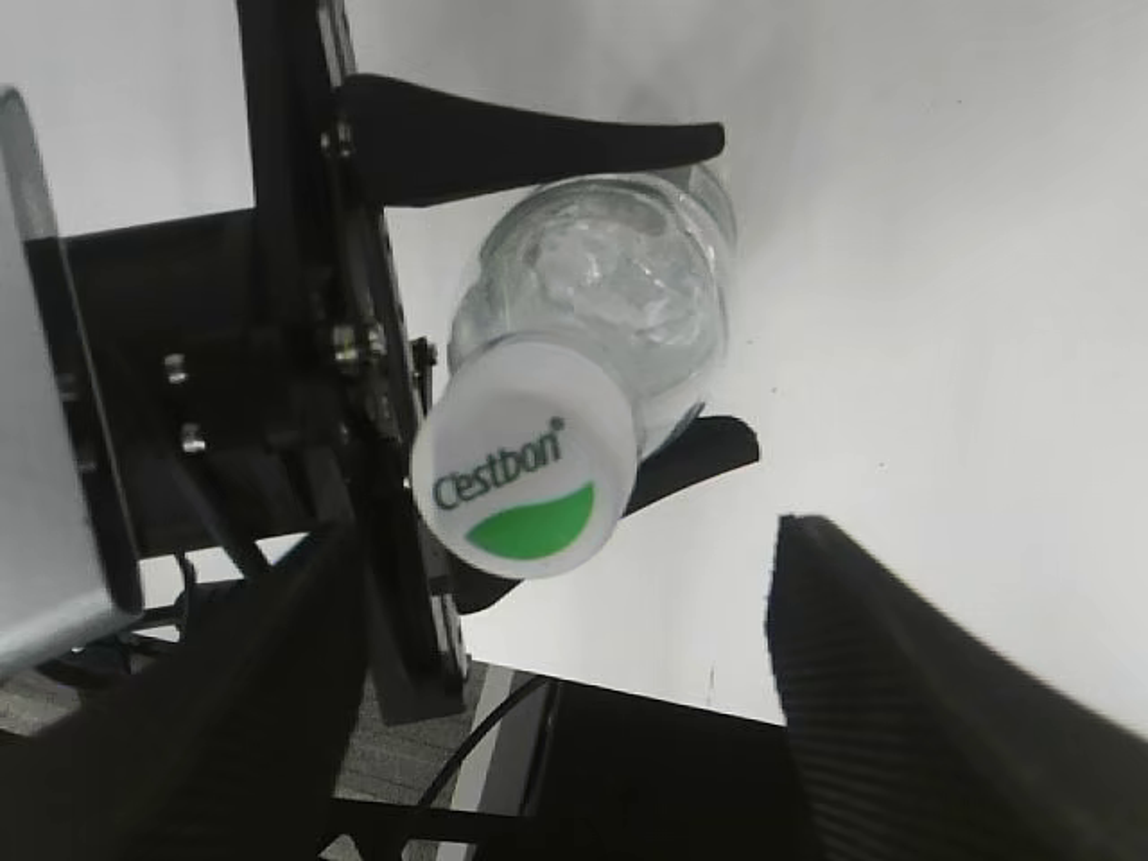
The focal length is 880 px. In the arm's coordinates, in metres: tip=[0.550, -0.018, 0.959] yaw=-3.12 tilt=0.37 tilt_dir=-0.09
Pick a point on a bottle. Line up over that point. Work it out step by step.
Bottle: pixel (610, 289)
Spot straight below the gripper: (584, 560)
Offset right in the image ~ -0.013 m (measured parallel to the ground, though from here the point appears right of the landing spot)
Offset up in the image ~ 0.024 m
Image right, in the arm's axes = (cos(yaw), sin(yaw)) = (cos(-3.12), sin(-3.12)) = (-1.000, -0.022)
Image up, in the arm's axes = (-sin(yaw), cos(yaw)) = (0.022, -1.000)
Move = offset right * image right + offset up * image up = -0.013 * (-1.000, -0.022) + 0.024 * (0.022, -1.000) = (0.014, -0.024) m
Target = tip + move = (0.550, -0.018) + (0.014, -0.024) = (0.564, -0.042) m
Distance to move = sqrt(0.014**2 + (-0.024)**2) = 0.028 m
Lined up before moving (within 0.02 m)? 0.028 >= 0.02, so no
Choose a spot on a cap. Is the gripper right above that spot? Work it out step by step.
Cap: pixel (524, 481)
Spot straight below the gripper: (584, 560)
Offset right in the image ~ -0.007 m
Offset up in the image ~ 0.013 m
Image right, in the arm's axes = (cos(yaw), sin(yaw)) = (cos(-3.12), sin(-3.12)) = (-1.000, -0.022)
Image up, in the arm's axes = (-sin(yaw), cos(yaw)) = (0.022, -1.000)
Move = offset right * image right + offset up * image up = -0.007 * (-1.000, -0.022) + 0.013 * (0.022, -1.000) = (0.007, -0.013) m
Target = tip + move = (0.550, -0.018) + (0.007, -0.013) = (0.557, -0.031) m
Distance to move = sqrt(0.007**2 + (-0.013)**2) = 0.015 m
Lined up (within 0.02 m)? 0.015 < 0.02, so yes
